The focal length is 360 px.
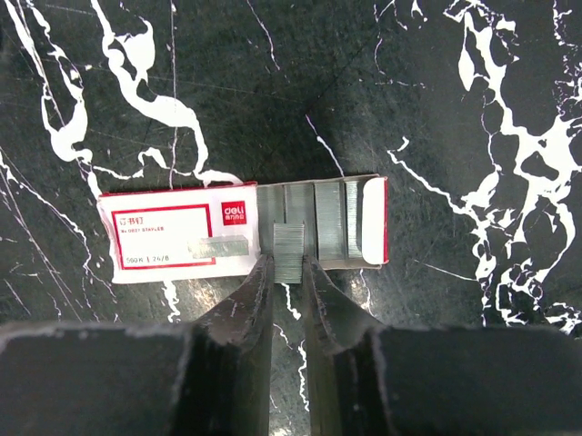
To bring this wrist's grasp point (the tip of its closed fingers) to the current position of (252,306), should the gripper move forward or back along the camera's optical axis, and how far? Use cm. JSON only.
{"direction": "back", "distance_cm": 5.6}

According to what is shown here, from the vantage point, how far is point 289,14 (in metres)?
0.146

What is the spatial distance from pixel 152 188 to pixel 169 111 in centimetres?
3.5

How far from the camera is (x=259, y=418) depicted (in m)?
0.076

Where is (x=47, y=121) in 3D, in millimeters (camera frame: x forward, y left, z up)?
(154, 108, 44)

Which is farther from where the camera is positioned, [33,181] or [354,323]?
[33,181]

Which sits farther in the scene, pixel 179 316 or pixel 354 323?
pixel 179 316

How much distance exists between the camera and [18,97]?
0.152 metres

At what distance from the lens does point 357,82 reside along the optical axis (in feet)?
0.495

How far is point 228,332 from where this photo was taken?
2.93 inches

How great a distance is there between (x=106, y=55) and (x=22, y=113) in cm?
4.6

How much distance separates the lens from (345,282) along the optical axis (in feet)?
0.550

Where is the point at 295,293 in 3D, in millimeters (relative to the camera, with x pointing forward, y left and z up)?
(169, 0, -34)

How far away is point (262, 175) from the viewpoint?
158 millimetres

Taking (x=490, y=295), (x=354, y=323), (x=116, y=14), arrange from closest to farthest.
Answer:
(x=354, y=323), (x=116, y=14), (x=490, y=295)

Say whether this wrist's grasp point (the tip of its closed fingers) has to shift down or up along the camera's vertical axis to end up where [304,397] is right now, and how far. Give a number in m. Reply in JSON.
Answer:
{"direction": "down", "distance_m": 0.070}

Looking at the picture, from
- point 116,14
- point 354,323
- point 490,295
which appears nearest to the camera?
point 354,323

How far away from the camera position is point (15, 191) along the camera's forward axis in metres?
0.159

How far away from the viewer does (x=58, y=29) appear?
147 millimetres

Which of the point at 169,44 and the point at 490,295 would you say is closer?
the point at 169,44

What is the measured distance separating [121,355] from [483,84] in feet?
0.553

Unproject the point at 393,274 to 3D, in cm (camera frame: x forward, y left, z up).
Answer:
(16.7, -4.6, -2.5)

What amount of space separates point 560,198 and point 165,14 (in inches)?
7.49

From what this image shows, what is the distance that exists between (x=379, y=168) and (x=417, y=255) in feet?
0.147

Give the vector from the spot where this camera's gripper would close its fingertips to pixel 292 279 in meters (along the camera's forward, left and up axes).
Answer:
(0.006, -0.001, -0.006)

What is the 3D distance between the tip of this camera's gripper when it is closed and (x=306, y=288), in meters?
0.038

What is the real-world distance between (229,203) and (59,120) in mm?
82
